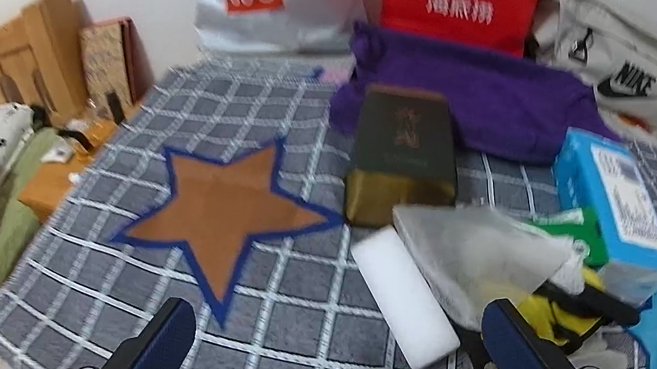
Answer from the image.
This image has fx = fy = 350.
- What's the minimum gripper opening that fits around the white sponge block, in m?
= 0.029
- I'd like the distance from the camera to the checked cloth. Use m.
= 0.239
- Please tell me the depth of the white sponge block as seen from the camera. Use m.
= 0.176
